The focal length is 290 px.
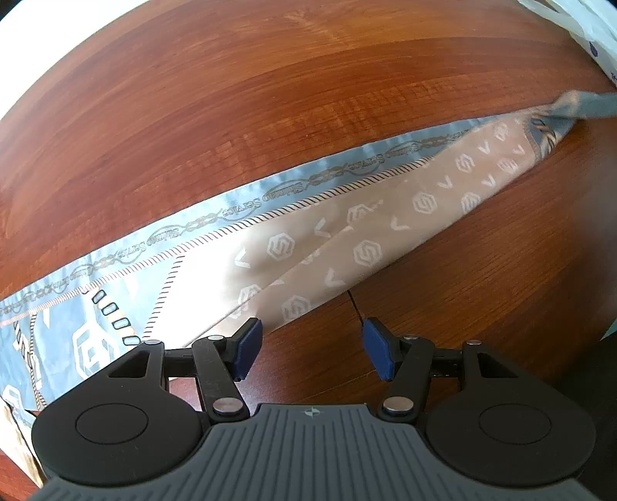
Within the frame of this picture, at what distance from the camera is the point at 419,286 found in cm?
19.3

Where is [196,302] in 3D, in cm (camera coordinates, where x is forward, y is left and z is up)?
(18.9, 8.3, -3.2)

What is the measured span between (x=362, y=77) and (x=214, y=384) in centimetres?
26.8

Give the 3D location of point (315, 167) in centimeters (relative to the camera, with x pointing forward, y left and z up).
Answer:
(21.0, 0.0, 6.6)

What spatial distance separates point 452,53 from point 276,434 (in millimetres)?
369

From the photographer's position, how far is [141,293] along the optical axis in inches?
7.49

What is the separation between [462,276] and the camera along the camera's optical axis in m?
0.194

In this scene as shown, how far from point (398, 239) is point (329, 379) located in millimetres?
105

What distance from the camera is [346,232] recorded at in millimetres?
198

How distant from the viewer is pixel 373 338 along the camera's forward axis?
0.122 meters

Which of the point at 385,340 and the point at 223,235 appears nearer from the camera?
the point at 385,340

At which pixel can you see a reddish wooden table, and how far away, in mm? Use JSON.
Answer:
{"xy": [269, 115], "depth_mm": 223}

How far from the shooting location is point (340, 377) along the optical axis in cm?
18.0

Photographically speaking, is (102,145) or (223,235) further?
(102,145)

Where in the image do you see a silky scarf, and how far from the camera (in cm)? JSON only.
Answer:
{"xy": [347, 231], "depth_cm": 19.8}

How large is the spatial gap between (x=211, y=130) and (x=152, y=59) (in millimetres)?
170

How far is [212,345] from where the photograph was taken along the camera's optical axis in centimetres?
9.5

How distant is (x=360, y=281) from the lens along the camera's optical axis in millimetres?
192

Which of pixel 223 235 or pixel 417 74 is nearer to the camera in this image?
pixel 223 235
